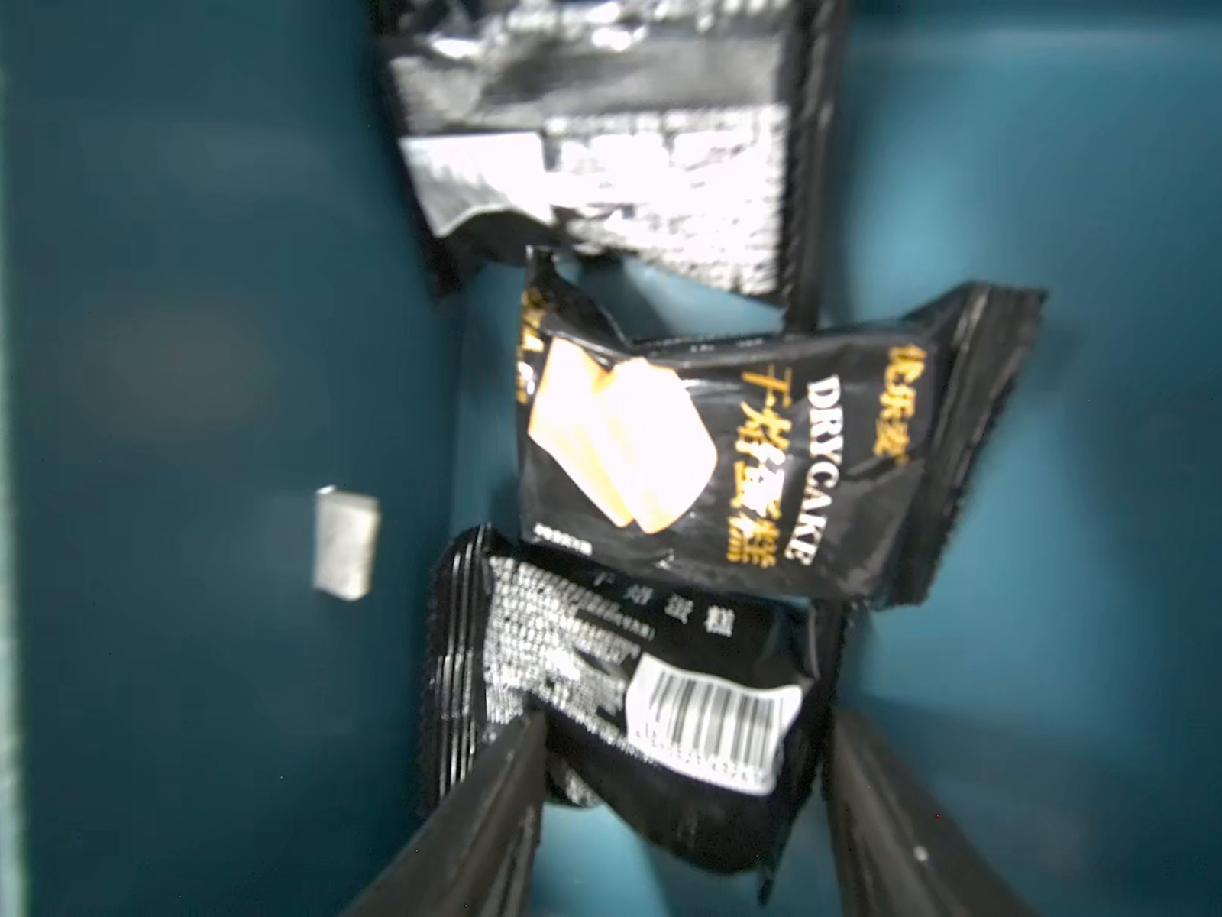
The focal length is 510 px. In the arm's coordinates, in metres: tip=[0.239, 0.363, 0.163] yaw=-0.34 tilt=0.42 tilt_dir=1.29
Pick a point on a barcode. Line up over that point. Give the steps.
Barcode: at (703, 724)
Spot straight below the gripper: (677, 748)
Offset right in the picture ~ 0.005 m
Offset up in the picture ~ 0.010 m
Picture right, in the arm's axes = (cos(yaw), sin(yaw)) = (cos(-0.34), sin(-0.34)) = (0.943, -0.333)
Picture up, in the arm's axes = (-sin(yaw), cos(yaw)) = (0.333, 0.943)
Move = offset right * picture right + offset up * picture up = 0.005 * (0.943, -0.333) + 0.010 * (0.333, 0.943) = (0.008, 0.008) m
Target = tip + move = (0.239, 0.363) + (0.008, 0.008) = (0.247, 0.371) m
Distance to move = sqrt(0.008**2 + 0.008**2) = 0.011 m
Lined up before the move (within 0.02 m)? 0.011 < 0.02, so yes
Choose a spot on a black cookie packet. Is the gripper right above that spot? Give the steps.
Black cookie packet: at (764, 466)
Spot straight below the gripper: (677, 748)
Offset right in the picture ~ 0.014 m
Offset up in the picture ~ 0.051 m
Picture right, in the arm's axes = (cos(yaw), sin(yaw)) = (cos(-0.34), sin(-0.34)) = (0.943, -0.333)
Picture up, in the arm's axes = (-sin(yaw), cos(yaw)) = (0.333, 0.943)
Move = offset right * picture right + offset up * picture up = 0.014 * (0.943, -0.333) + 0.051 * (0.333, 0.943) = (0.030, 0.043) m
Target = tip + move = (0.239, 0.363) + (0.030, 0.043) = (0.269, 0.406) m
Distance to move = sqrt(0.030**2 + 0.043**2) = 0.052 m
Lined up (within 0.02 m)? 0.052 >= 0.02, so no
